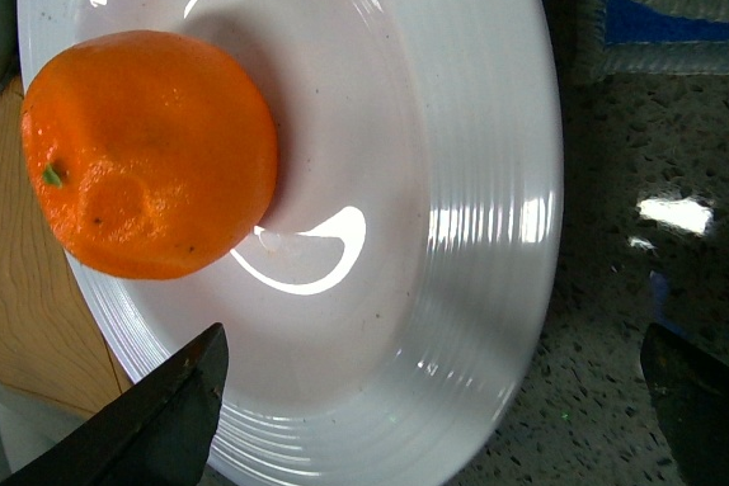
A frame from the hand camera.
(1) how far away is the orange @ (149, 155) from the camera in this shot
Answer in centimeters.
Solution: 12.7 centimeters from the camera.
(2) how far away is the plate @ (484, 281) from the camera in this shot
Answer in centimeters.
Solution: 10.3 centimeters from the camera.
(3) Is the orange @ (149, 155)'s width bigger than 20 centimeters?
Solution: no
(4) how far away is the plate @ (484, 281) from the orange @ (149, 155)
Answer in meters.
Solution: Straight line: 0.088 meters.
